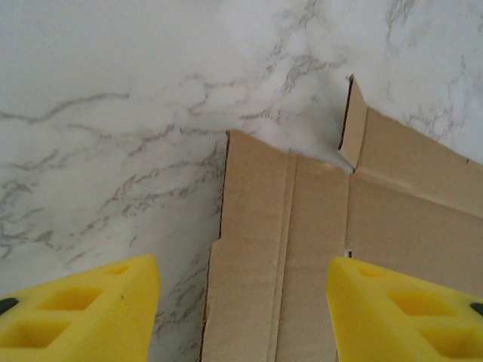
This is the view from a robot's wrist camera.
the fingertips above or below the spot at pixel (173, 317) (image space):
above
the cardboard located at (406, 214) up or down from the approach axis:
down
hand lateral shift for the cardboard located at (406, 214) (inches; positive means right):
5.0
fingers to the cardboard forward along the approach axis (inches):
4.7
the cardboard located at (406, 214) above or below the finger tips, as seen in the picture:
above
